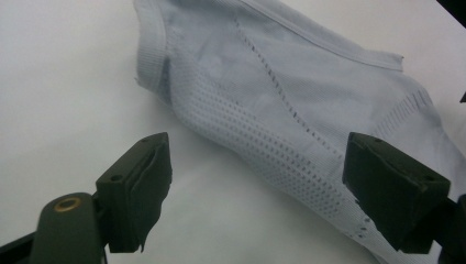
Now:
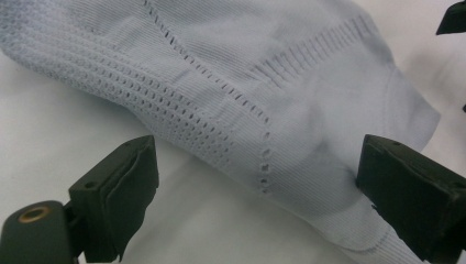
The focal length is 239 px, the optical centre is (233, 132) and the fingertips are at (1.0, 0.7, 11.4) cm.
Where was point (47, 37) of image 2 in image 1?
[207, 106]
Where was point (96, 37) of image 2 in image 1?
[240, 109]
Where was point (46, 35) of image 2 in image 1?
[206, 105]
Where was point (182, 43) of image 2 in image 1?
[304, 118]
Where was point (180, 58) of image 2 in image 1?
[303, 130]
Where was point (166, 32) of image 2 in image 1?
[290, 108]
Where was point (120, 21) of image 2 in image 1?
[257, 97]
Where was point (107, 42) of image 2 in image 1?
[249, 113]
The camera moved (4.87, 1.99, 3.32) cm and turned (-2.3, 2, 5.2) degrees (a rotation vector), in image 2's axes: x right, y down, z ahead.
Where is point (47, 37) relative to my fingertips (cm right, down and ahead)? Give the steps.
Match in image 1: (207, 106)
Lens distortion: small
With the camera's turn undone = (207, 106) rotated by (2.3, -2, -5.2) degrees = (196, 99)
Parallax in x = 196 - 47 = 149 px
Pixels from centre = 196 - 233 = -37 px
Depth = (focal length · move right - pixels from centre · move ahead) / parallax = (239 · 4.87 - (-37) · 3.32) / 149 = (1163.93 - (-122.84)) / 149 = 1286.77 / 149 = 8.6 cm
Right of the camera = (x - centre x) · depth / focal length = (47 - 233) · 8.6 / 239 = -6.7 cm
Down from the camera = (y - centre y) · depth / focal length = (37 - 132) · 8.6 / 239 = -3.4 cm
Offset = (right, down, depth) - fingertips = (-6.7, -3.4, 8.6) - (1.0, 0.7, 11.4) = (-7.7, -4.1, -2.8) cm
Between the fingers? no
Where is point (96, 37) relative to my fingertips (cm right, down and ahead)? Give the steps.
Match in image 1: (240, 109)
Lens distortion: small
With the camera's turn undone = (240, 109) rotated by (2.3, -2, -5.2) degrees = (229, 99)
Parallax in x = 229 - 96 = 133 px
Pixels from centre = 229 - 233 = -4 px
Depth = (focal length · move right - pixels from centre · move ahead) / parallax = (239 · 4.87 - (-4) · 3.32) / 133 = (1163.93 - (-13.28)) / 133 = 1177.21 / 133 = 8.9 cm
Right of the camera = (x - centre x) · depth / focal length = (96 - 233) · 8.9 / 239 = -5.1 cm
Down from the camera = (y - centre y) · depth / focal length = (37 - 132) · 8.9 / 239 = -3.5 cm
Offset = (right, down, depth) - fingertips = (-5.1, -3.5, 8.9) - (1.0, 0.7, 11.4) = (-6.1, -4.2, -2.5) cm
Between the fingers? no
